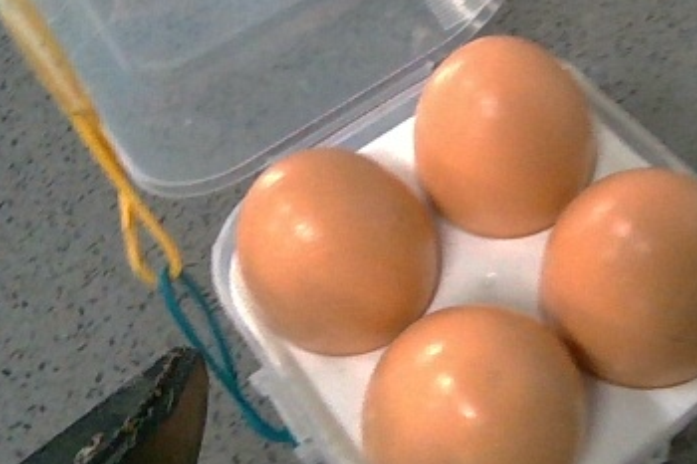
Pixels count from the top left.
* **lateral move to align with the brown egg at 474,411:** left 0.4 centimetres
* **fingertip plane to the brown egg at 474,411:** 2.1 centimetres
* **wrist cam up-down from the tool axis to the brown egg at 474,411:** down 2.7 centimetres
